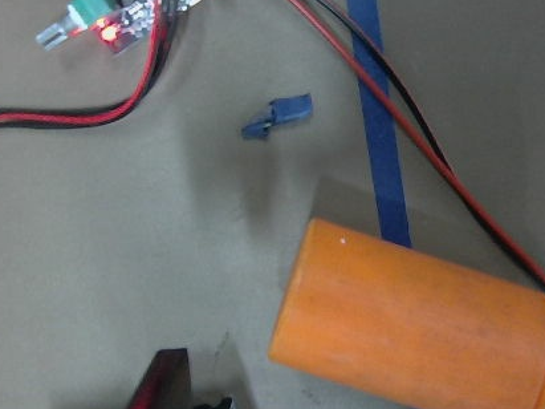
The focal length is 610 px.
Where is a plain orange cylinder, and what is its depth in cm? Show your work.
Location: (414, 328)
Edges: (400, 402), (446, 262)
Size in the image = √((446 - 400)² + (402 - 262)²) = 147 px
Physical size ≈ 4.4 cm
Depth = focal length × physical size / size in the image = 610 × 4.4 / 147 = 18.3 cm
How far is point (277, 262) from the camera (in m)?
0.219
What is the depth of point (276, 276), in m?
0.219
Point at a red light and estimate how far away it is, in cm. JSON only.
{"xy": [110, 31], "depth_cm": 20.6}
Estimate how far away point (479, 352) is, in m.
0.178
